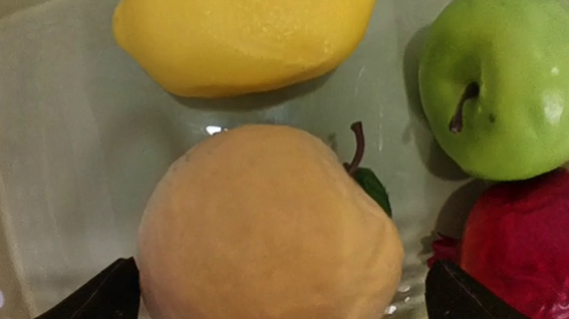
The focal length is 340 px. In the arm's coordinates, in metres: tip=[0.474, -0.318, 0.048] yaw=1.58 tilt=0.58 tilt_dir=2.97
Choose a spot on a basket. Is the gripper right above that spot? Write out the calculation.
Basket: pixel (71, 135)
Going straight down, the gripper lands at: (282, 281)
Offset right in the picture: about -0.087 m
Offset up in the picture: about 0.045 m
Picture right, in the arm's axes = (cos(yaw), sin(yaw)) = (cos(1.58), sin(1.58)) = (-0.009, 1.000)
Picture up, in the arm's axes = (-sin(yaw), cos(yaw)) = (-1.000, -0.009)
Move = offset right * picture right + offset up * picture up = -0.087 * (-0.009, 1.000) + 0.045 * (-1.000, -0.009) = (-0.044, -0.087) m
New position = tip + move = (0.474, -0.318) + (-0.044, -0.087) = (0.430, -0.405) m
Length of the move = sqrt((-0.044)^2 + (-0.087)^2) = 0.097 m
Lined up (within 0.02 m)? 0.097 >= 0.02, so no
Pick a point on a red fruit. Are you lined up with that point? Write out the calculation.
Red fruit: pixel (533, 243)
Going straight down, the gripper lands at: (282, 281)
Offset right in the picture: about 0.083 m
Offset up in the picture: about 0.006 m
Picture right, in the arm's axes = (cos(yaw), sin(yaw)) = (cos(1.58), sin(1.58)) = (-0.009, 1.000)
Picture up, in the arm's axes = (-sin(yaw), cos(yaw)) = (-1.000, -0.009)
Move = offset right * picture right + offset up * picture up = 0.083 * (-0.009, 1.000) + 0.006 * (-1.000, -0.009) = (-0.007, 0.083) m
New position = tip + move = (0.474, -0.318) + (-0.007, 0.083) = (0.467, -0.235) m
Length of the move = sqrt((-0.007)^2 + 0.083^2) = 0.083 m
Lined up (within 0.02 m)? 0.083 >= 0.02, so no
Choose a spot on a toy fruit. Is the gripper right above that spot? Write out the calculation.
Toy fruit: pixel (511, 63)
Going straight down, the gripper lands at: (282, 281)
Offset right in the picture: about 0.067 m
Offset up in the picture: about 0.064 m
Picture right, in the arm's axes = (cos(yaw), sin(yaw)) = (cos(1.58), sin(1.58)) = (-0.009, 1.000)
Picture up, in the arm's axes = (-sin(yaw), cos(yaw)) = (-1.000, -0.009)
Move = offset right * picture right + offset up * picture up = 0.067 * (-0.009, 1.000) + 0.064 * (-1.000, -0.009) = (-0.065, 0.066) m
New position = tip + move = (0.474, -0.318) + (-0.065, 0.066) = (0.409, -0.252) m
Length of the move = sqrt((-0.065)^2 + 0.066^2) = 0.093 m
Lined up (within 0.02 m)? 0.093 >= 0.02, so no
